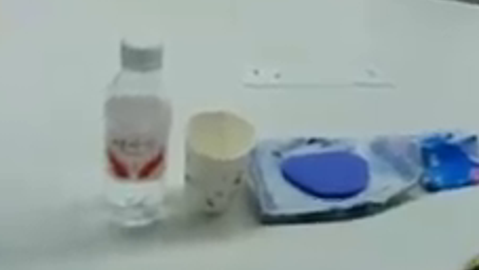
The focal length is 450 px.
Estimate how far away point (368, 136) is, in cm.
61.8
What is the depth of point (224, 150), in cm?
39.6
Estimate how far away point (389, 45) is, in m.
0.95
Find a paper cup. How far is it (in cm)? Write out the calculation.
Position in the image: (220, 140)
Edges: (220, 112), (220, 211)
Size in the image = 211 - 112 = 99 px
Real size ~ 9.6 cm
Depth = focal length * real size / size in the image = 450 * 9.6 / 99 = 43.6 cm
